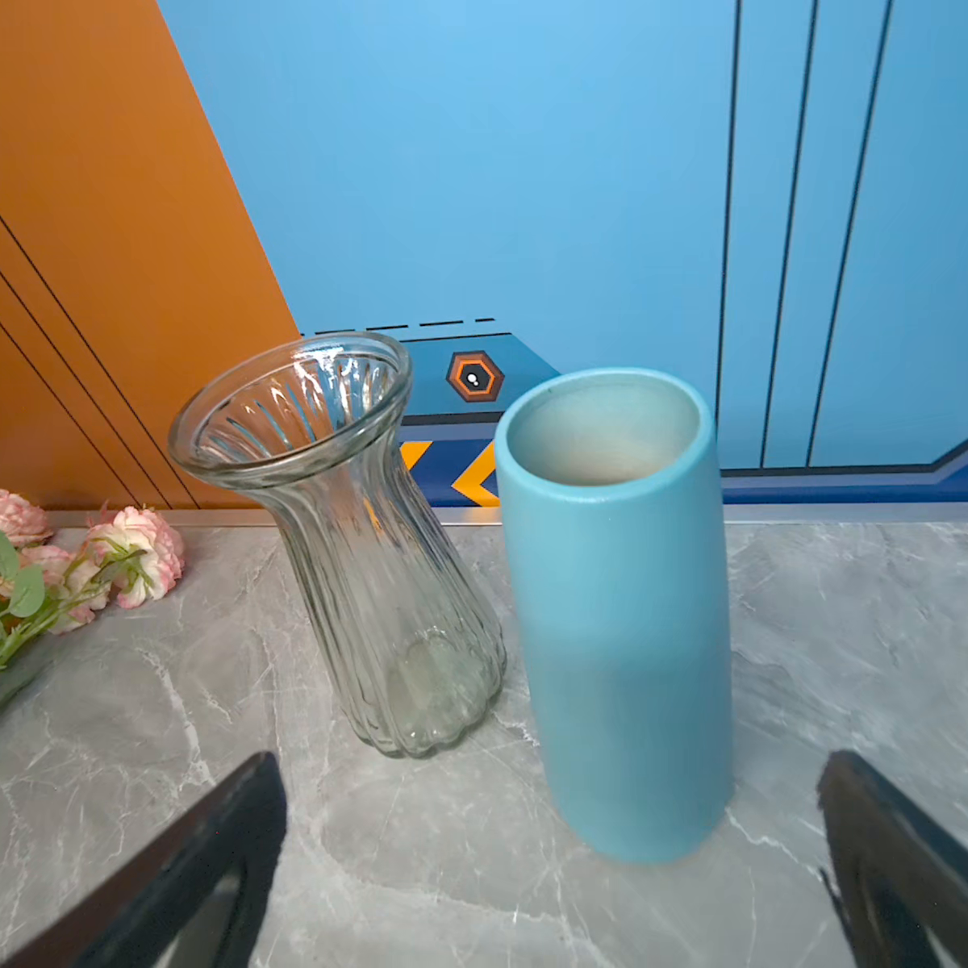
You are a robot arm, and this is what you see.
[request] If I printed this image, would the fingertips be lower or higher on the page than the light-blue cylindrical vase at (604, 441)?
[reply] Lower
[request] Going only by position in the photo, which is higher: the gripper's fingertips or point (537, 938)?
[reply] The gripper's fingertips
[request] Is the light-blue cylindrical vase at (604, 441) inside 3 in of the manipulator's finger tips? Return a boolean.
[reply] False
